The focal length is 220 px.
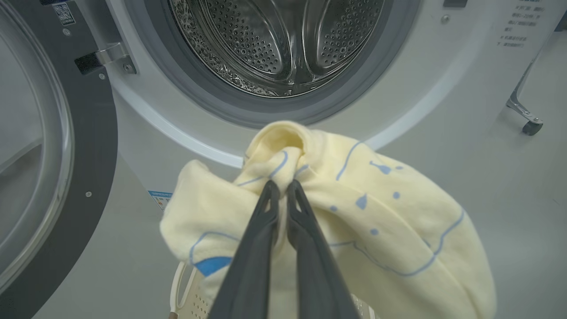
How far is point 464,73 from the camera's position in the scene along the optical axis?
0.231 meters

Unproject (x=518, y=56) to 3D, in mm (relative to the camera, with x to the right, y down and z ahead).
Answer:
(244, -101, 210)

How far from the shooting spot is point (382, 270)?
0.098 metres

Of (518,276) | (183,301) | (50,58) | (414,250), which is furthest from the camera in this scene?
(518,276)

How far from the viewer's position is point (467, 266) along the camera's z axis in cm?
9.0

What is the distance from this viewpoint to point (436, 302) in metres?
0.086

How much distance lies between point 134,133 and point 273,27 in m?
0.417

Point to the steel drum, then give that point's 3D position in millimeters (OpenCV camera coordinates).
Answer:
(275, 44), at (-17, -294, 584)

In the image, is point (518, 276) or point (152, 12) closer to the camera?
point (152, 12)

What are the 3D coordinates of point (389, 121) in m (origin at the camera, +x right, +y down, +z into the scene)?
(0.146, -0.044, 0.295)

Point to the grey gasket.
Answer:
(212,95)

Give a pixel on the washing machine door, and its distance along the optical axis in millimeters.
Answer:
(95, 177), 266 millimeters

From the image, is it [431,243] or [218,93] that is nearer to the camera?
[431,243]

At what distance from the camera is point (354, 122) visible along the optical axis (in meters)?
0.310

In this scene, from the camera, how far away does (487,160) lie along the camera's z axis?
0.686 meters

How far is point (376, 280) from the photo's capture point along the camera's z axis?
0.102 meters

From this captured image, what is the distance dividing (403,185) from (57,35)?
330 mm

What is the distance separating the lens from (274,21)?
0.549 meters

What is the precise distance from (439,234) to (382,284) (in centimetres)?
3.5

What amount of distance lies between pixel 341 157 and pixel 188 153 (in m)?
0.323
